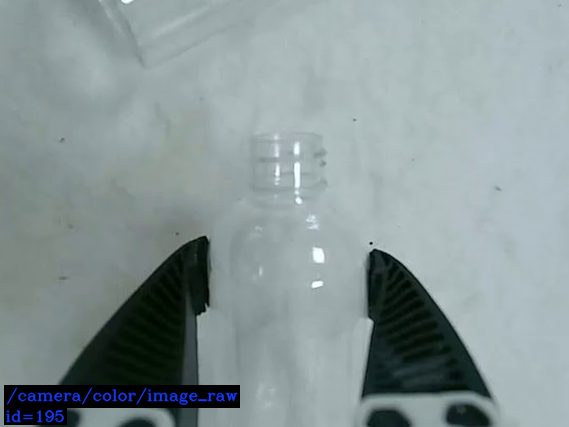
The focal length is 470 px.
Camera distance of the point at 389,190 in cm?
17.8
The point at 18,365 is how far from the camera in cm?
15.2
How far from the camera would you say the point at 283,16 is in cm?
17.4
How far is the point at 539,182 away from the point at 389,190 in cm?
6.4
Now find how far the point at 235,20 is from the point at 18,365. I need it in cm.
13.7
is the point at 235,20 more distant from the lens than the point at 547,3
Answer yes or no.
no
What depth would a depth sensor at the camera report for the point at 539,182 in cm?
18.9
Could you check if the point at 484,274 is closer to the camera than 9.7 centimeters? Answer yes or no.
no
